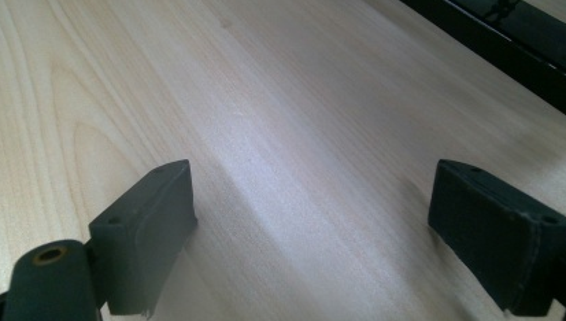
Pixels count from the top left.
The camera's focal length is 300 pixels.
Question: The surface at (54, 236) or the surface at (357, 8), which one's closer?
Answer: Of the surface at (357, 8) and the surface at (54, 236), the shallower in depth is the surface at (54, 236).

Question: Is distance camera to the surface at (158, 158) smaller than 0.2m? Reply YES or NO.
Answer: YES

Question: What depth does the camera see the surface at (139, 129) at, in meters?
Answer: Seen from the camera, the surface at (139, 129) lies at a depth of 0.121m.

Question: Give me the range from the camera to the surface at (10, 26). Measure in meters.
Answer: The surface at (10, 26) is at a depth of 0.154m.

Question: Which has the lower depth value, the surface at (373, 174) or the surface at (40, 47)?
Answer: Looking at the surface at (373, 174) and the surface at (40, 47), what sits nearer the lens is the surface at (373, 174).

